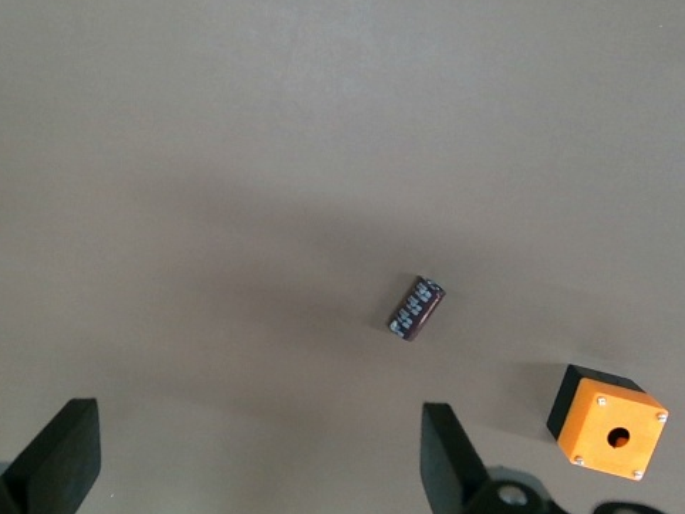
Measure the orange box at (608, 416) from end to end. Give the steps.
True size ≈ 9.5 cm
Edge pixels: (590, 468), (622, 378)
Size in the image = √((622 − 590)² + (468 − 378)²) = 96 px
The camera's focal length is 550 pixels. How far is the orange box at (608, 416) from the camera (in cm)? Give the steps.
Depth = focal length × true size ÷ size in the image = 550 × 9.5 ÷ 96 = 54.4 cm
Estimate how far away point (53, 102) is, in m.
0.56
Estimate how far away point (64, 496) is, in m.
0.13
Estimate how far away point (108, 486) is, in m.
0.63
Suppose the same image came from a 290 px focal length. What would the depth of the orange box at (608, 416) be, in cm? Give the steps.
Depth = focal length × true size ÷ size in the image = 290 × 9.5 ÷ 96 = 28.7 cm
